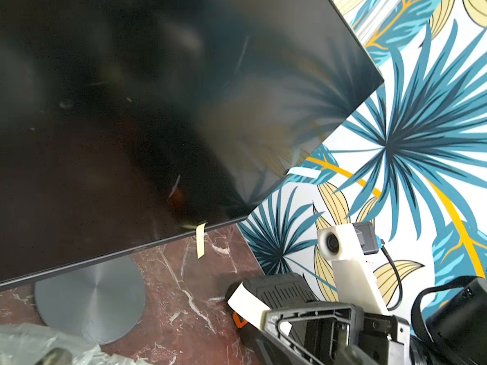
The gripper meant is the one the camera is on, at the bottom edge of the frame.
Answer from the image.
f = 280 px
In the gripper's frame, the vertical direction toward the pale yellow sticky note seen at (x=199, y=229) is down.
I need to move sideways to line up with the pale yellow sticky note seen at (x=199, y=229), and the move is 6 mm left.
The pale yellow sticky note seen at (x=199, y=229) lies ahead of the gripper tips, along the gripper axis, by 367 mm.
